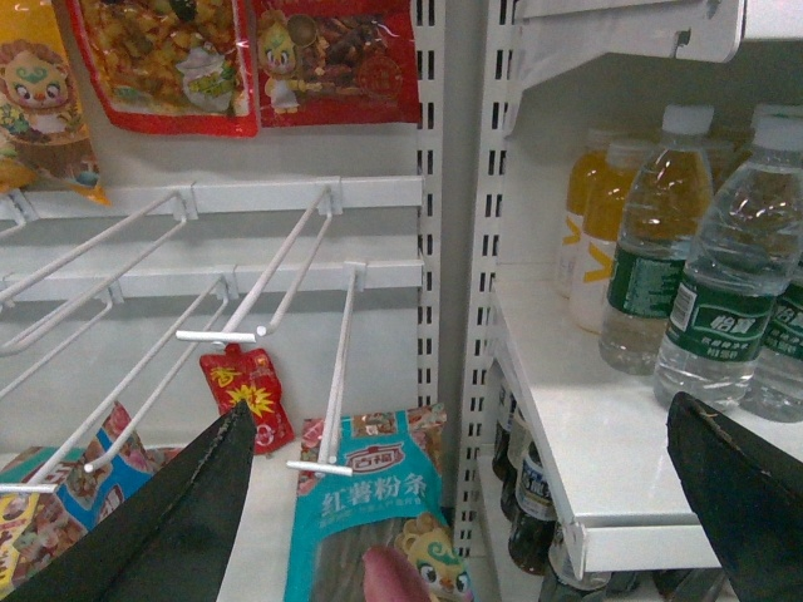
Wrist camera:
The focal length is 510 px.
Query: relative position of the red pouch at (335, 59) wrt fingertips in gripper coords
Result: 7.1 cm to the left; 3.7 cm up; 40.5 cm forward
